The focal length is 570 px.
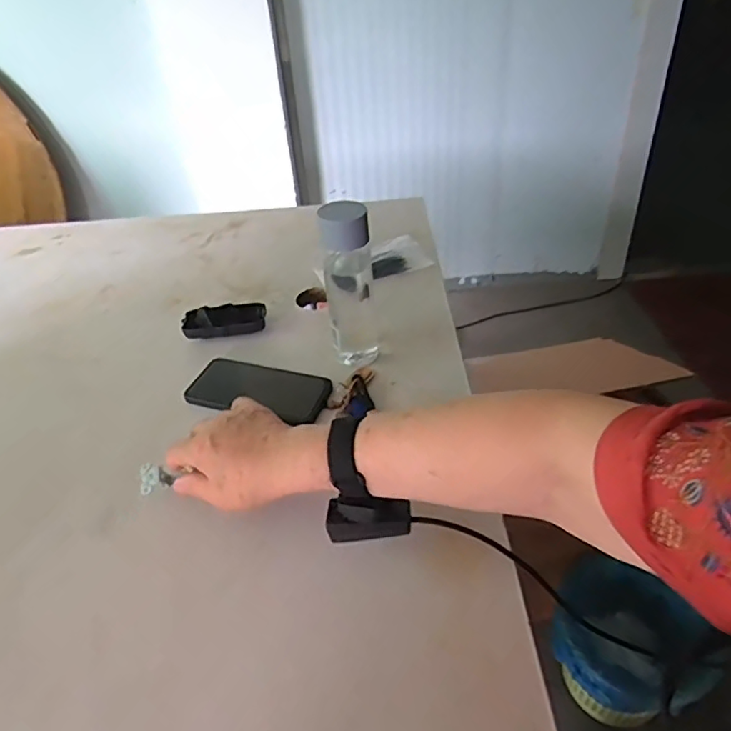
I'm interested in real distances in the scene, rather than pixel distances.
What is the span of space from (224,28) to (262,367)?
4.434 feet

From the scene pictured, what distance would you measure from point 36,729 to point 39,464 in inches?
10.67

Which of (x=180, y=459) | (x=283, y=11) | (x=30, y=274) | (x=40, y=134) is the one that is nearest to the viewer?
(x=180, y=459)

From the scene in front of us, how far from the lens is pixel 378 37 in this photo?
170.4 centimetres

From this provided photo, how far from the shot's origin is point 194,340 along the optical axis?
776mm

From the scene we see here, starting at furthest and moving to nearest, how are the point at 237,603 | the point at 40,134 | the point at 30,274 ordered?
the point at 40,134, the point at 30,274, the point at 237,603

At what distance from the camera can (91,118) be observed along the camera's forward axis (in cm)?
183.5

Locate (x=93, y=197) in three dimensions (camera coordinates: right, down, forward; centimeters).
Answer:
(-95.1, -59.0, 196.3)

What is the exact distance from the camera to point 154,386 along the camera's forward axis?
2.350 ft

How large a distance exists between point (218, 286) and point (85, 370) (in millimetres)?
249

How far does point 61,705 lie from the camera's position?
0.433 metres

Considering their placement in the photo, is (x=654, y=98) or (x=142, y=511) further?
(x=654, y=98)

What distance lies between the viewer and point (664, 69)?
65.41 inches

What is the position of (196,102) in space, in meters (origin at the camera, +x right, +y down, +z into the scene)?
(-0.541, -0.845, 1.778)

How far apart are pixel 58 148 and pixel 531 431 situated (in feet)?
6.662

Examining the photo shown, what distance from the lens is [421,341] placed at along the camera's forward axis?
74.0cm

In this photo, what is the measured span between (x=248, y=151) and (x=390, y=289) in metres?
1.309

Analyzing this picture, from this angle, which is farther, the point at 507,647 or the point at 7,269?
the point at 7,269

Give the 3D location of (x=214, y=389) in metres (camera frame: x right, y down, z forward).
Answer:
(-0.185, 0.028, 0.702)

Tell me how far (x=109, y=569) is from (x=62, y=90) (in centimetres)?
181.9

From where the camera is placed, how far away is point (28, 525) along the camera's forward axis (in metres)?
0.562

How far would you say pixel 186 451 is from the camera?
527 millimetres

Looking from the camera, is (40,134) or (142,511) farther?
(40,134)
